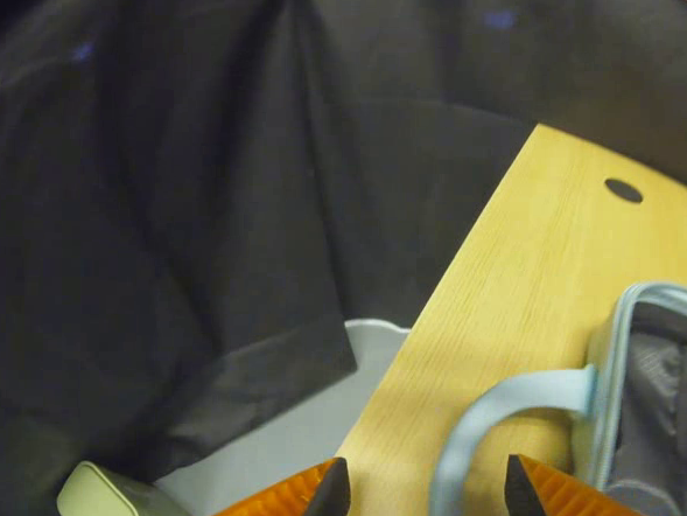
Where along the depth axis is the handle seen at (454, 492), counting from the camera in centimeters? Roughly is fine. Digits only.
13
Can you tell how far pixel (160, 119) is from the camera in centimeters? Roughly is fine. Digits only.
38
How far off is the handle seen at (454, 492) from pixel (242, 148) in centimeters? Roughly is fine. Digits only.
50
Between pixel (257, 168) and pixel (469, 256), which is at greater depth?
pixel (257, 168)
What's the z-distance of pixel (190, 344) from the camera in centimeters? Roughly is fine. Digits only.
57
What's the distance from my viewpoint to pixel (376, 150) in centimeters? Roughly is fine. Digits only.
60
